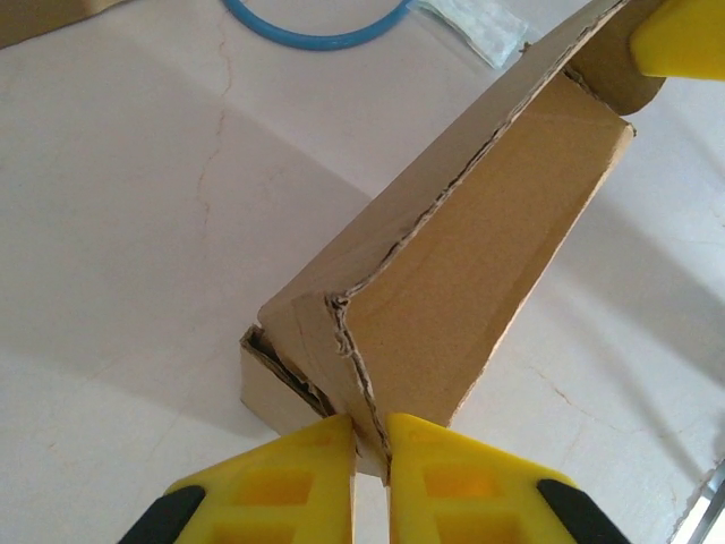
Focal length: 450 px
Up or down in my own frame, to aim at the box near (391, 323)?
Up
By how much should the gripper move forward to bring its tips level with the box near (391, 323)?
2 cm
What's the left-right and up-down distance between where the gripper is pointing and the cardboard near (26, 19)?
Left 20 cm, up 9 cm
